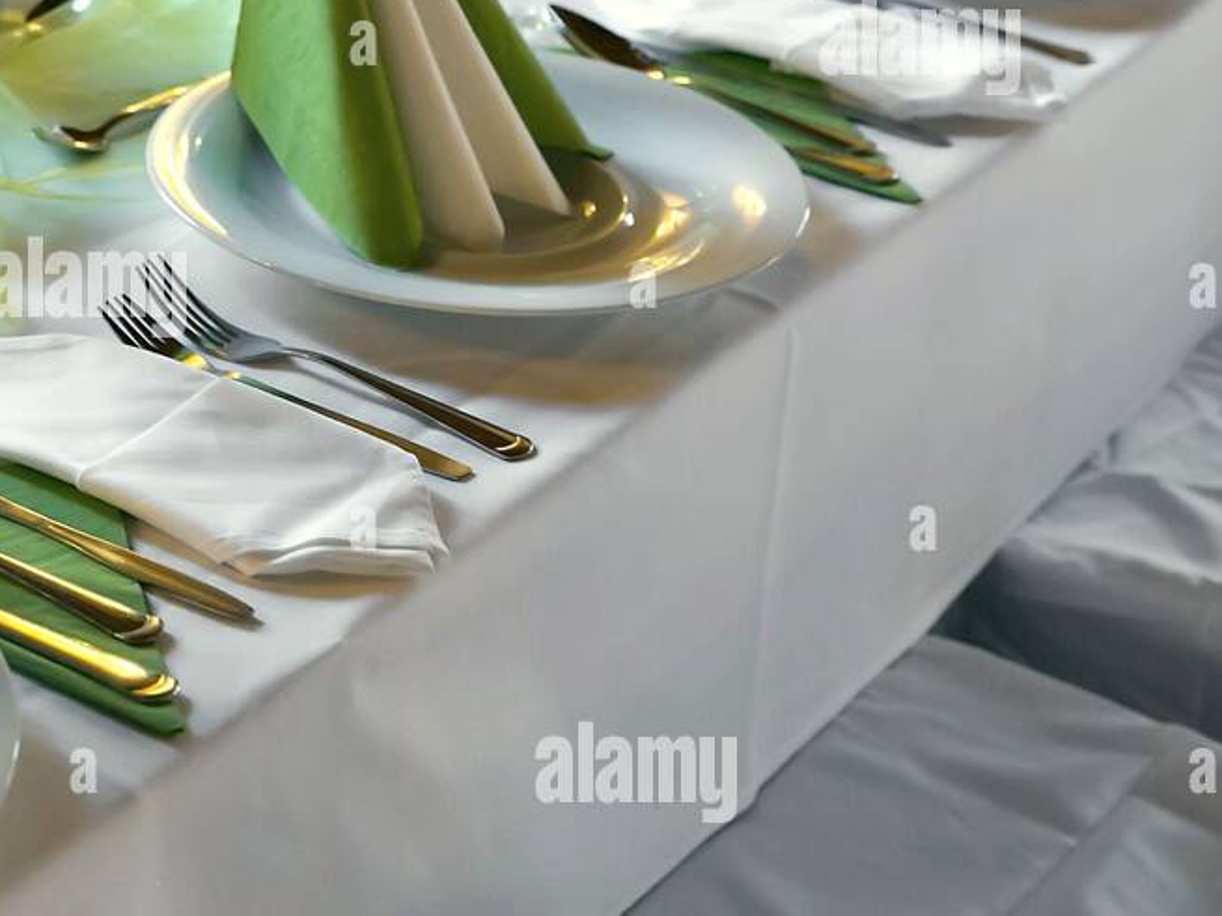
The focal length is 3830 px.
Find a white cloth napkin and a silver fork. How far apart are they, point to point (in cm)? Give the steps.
White cloth napkin: at (180, 452), depth: about 127.5 cm
Silver fork: at (271, 349), depth: about 135.8 cm
Offset across the image: about 4.9 cm
Depth offset = 135.8 - 127.5 = 8.3 cm
Straight-line distance = sqrt(offset across the image^2 + depth offset^2) = sqrt(4.9^2 + 8.3^2) = 9.6 cm
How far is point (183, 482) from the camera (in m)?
1.26
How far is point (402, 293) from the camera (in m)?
1.35
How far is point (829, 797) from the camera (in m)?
1.54
